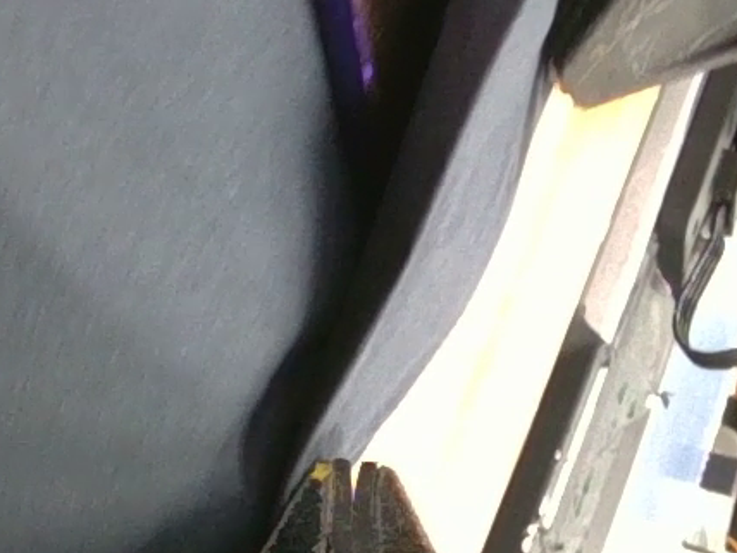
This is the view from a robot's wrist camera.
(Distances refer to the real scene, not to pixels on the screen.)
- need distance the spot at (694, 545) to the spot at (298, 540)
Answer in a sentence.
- Measured point to point, the spot at (694, 545) and the spot at (298, 540) are 0.805 m apart.
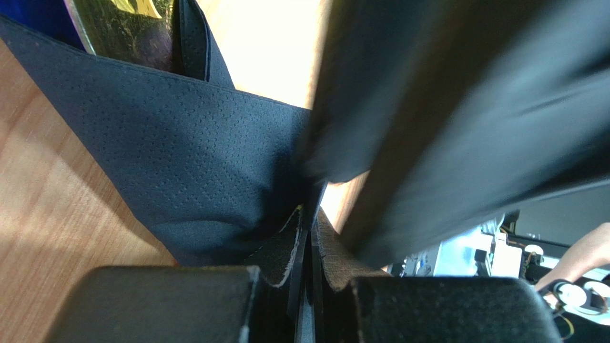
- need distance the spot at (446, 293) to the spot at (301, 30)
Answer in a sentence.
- Measured point to point, the spot at (446, 293) and the spot at (301, 30) are 0.134 m apart.
